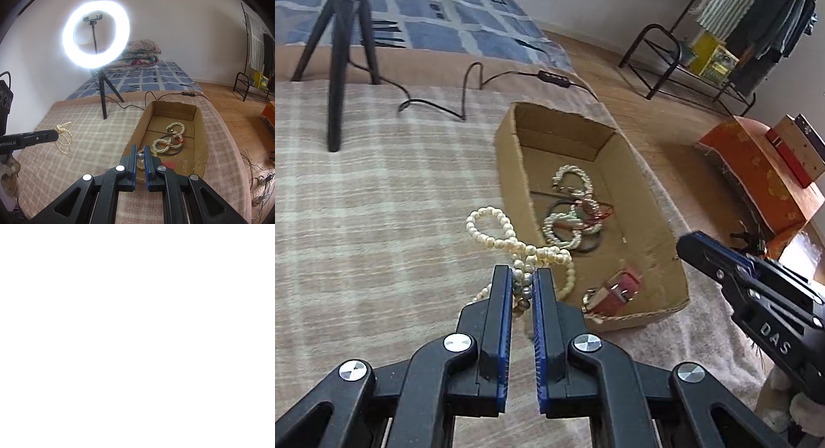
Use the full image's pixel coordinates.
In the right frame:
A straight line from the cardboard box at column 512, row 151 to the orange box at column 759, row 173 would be 155.5cm long.
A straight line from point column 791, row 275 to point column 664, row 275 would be 17.4cm long.
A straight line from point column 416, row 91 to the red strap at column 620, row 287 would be 34.6cm long.
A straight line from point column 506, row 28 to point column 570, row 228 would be 59.8cm long.
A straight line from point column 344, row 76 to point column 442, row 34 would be 35.7cm long.
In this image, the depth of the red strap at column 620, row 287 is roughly 28.7cm.
